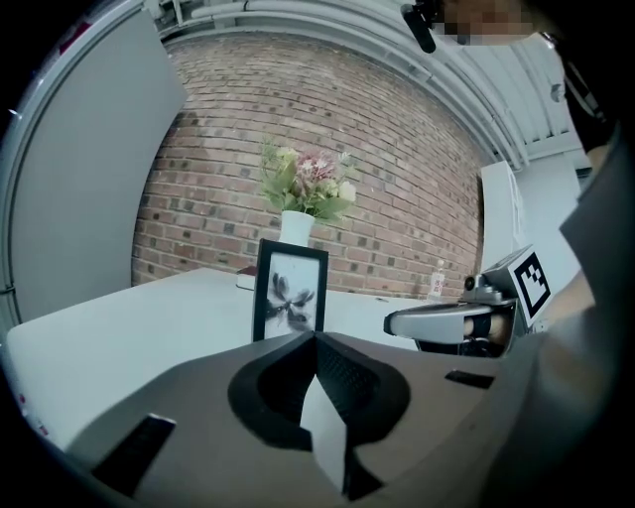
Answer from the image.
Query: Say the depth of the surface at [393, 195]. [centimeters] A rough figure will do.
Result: 68 cm
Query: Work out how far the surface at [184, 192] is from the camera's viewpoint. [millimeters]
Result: 481 mm
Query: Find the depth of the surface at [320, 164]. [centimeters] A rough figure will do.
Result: 16 cm
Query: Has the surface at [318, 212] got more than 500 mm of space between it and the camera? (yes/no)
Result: no
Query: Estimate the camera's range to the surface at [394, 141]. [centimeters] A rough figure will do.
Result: 68 cm
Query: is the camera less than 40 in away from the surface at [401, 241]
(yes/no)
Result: yes
